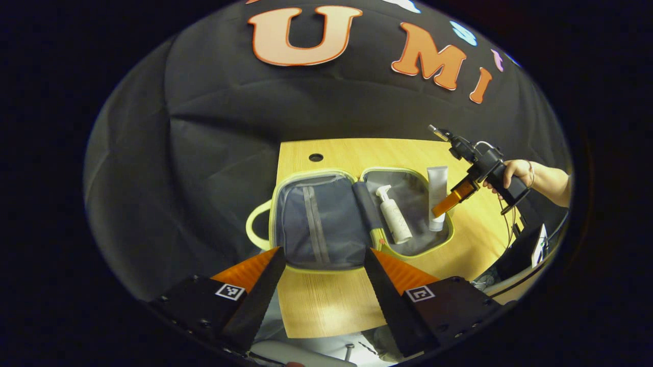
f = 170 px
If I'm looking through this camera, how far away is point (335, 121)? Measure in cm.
The depth is 61.4 cm.
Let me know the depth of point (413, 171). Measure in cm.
48.9 cm from the camera.
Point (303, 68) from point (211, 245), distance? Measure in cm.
I get 93.5 cm.
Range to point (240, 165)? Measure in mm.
The camera is 651 mm from point (240, 165).
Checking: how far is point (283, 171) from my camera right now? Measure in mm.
Around 583 mm.
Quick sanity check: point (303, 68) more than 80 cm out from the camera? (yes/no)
No.
